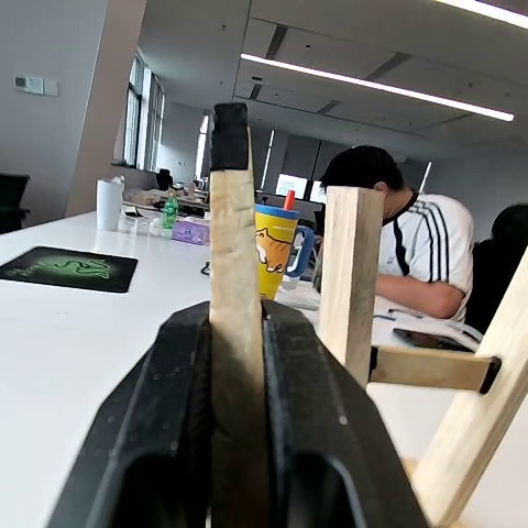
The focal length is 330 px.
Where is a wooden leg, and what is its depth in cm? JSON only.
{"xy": [354, 209], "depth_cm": 18.3}
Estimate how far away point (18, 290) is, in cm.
56.7
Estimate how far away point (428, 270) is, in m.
0.956
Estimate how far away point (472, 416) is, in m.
0.246
